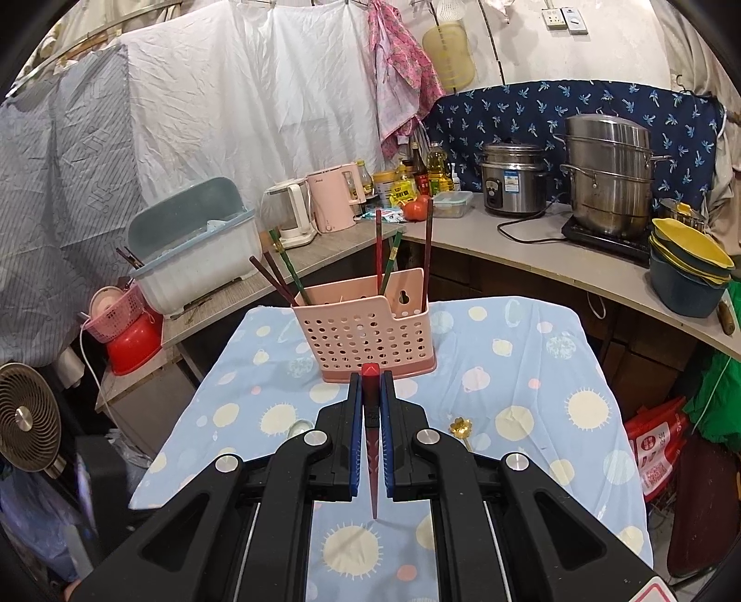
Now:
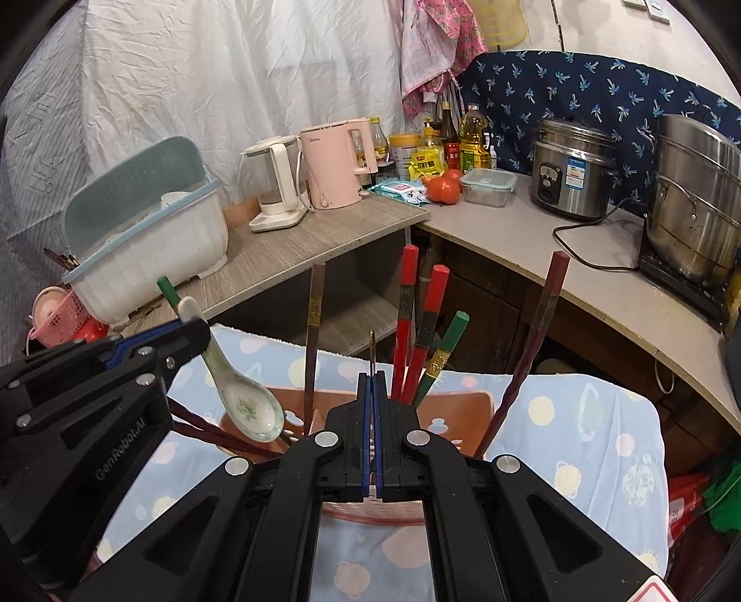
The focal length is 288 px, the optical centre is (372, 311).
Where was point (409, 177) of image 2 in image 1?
[390, 205]
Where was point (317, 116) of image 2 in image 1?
[316, 162]
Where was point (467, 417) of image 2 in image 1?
[414, 284]
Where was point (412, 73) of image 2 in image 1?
[386, 121]
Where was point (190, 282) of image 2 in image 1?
[234, 281]
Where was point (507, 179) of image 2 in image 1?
[464, 196]
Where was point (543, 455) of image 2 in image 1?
[482, 336]
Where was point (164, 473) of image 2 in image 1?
[225, 391]
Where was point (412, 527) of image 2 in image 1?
[402, 378]
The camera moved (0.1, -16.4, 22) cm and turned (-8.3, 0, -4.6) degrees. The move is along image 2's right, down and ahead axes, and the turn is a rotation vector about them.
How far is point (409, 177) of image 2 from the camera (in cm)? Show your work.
Same point in image 1: (390, 205)
Lens distortion: too large to triangulate
Estimated depth ≈ 84.3 cm
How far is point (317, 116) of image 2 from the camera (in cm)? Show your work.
Same point in image 1: (316, 162)
Lens distortion: too large to triangulate
Estimated depth ≈ 74.2 cm
